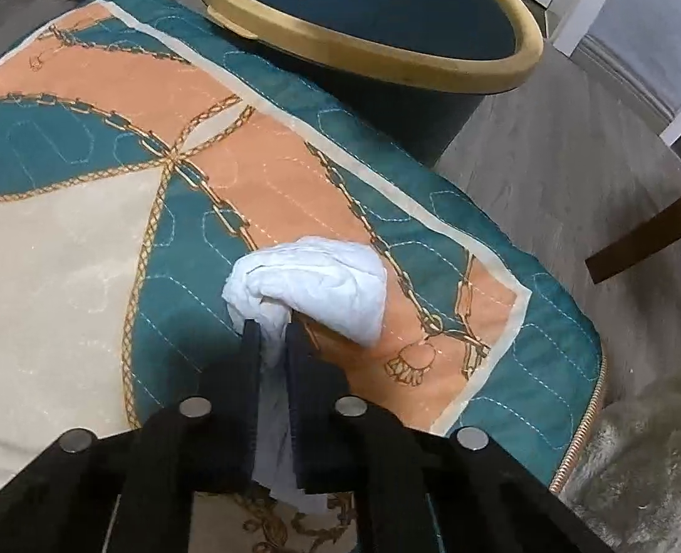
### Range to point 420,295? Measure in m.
Approximately 0.151 metres

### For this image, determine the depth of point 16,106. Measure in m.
Approximately 0.145 metres

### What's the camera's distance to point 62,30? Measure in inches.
Approximately 6.4 inches

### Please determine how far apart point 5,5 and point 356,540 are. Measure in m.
Approximately 1.062 metres

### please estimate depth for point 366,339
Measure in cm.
Approximately 13.7 centimetres

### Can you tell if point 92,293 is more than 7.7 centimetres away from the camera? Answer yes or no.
Yes

